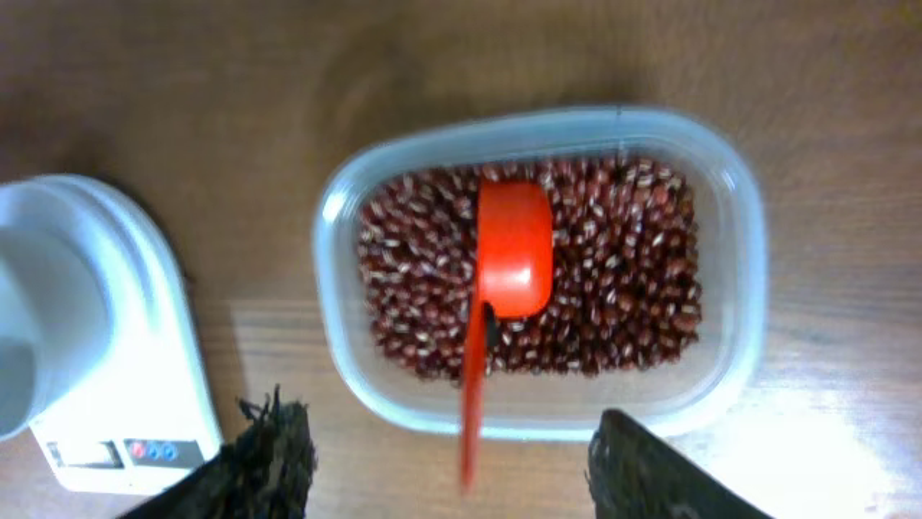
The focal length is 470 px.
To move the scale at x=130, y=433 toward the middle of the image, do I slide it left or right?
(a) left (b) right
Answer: (b) right
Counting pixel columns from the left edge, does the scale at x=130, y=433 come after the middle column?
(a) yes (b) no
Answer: (b) no
